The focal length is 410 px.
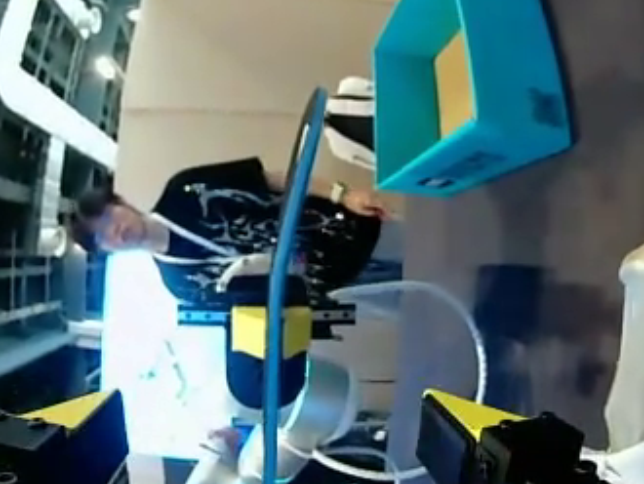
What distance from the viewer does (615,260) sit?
34.3cm

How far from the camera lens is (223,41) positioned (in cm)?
200.2

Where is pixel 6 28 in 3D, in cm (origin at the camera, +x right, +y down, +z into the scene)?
(-321.9, -230.7, 293.3)

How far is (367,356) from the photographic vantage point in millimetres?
2232

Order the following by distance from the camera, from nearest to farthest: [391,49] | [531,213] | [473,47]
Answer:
[473,47]
[531,213]
[391,49]

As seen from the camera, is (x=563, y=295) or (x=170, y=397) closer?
(x=563, y=295)

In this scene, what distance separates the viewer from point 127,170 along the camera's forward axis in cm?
192.8

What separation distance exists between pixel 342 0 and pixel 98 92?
456.2cm

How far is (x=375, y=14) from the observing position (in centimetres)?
216.8

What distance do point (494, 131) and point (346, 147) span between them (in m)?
1.573

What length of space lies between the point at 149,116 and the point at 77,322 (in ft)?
16.501

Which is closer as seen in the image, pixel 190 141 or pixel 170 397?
pixel 170 397

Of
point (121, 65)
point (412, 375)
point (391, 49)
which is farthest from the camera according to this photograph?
point (121, 65)

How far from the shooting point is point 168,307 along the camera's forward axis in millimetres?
1769

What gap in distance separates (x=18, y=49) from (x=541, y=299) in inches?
196.08

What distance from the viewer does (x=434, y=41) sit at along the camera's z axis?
2.330 feet

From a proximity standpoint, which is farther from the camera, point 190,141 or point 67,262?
point 67,262

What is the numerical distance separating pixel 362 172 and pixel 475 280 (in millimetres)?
1552

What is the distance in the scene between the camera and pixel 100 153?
530.2cm

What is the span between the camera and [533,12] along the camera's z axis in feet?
1.376

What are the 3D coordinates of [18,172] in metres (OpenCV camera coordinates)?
(-4.305, -1.030, 4.669)

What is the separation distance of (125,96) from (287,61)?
89.2cm

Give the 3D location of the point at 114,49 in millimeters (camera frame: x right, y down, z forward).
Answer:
(-3025, -2921, 5102)
